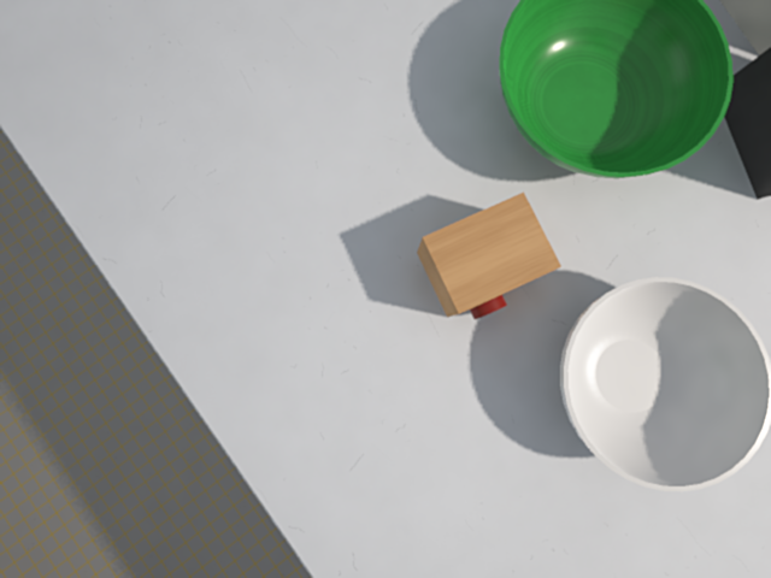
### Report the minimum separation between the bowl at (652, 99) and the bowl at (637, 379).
68 mm

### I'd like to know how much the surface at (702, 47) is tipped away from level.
67 degrees

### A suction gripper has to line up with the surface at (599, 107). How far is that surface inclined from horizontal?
0 degrees

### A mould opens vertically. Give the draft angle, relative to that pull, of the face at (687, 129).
28 degrees

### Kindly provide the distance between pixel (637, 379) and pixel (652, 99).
217 mm

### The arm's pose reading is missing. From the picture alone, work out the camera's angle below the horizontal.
83 degrees

